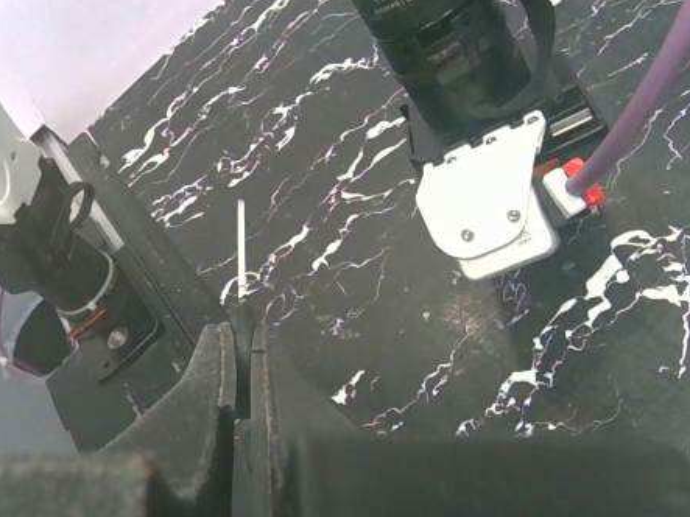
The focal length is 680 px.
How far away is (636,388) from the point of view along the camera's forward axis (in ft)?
1.187

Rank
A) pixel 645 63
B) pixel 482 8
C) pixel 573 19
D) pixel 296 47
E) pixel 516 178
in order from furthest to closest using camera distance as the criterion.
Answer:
pixel 296 47 > pixel 573 19 > pixel 645 63 > pixel 482 8 > pixel 516 178

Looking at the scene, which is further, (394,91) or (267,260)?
(394,91)

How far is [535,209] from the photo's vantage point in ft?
0.923

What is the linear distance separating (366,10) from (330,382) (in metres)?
0.233

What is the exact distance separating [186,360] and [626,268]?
0.304 meters

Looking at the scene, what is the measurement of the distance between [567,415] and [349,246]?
0.621ft

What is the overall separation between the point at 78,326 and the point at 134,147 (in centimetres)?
22.2

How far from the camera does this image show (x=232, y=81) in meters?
0.676

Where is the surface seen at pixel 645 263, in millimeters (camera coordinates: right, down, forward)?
(163, 3, 395)

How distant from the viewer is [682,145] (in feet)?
1.395

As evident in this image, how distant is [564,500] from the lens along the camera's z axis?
1.60 inches

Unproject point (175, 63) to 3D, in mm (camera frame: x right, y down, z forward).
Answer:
(-194, -222, 747)

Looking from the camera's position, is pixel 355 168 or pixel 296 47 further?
pixel 296 47

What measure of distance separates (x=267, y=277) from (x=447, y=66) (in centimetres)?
24.0

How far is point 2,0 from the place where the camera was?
69.5 cm

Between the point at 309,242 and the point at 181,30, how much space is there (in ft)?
1.346

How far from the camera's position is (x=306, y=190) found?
54.4cm

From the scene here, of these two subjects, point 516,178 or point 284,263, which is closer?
point 516,178

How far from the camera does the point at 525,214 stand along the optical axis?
11.05 inches

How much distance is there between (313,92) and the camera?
60.7 centimetres

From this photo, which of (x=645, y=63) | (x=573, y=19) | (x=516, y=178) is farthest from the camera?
(x=573, y=19)

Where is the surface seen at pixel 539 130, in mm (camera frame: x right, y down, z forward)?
(84, -57, 310)
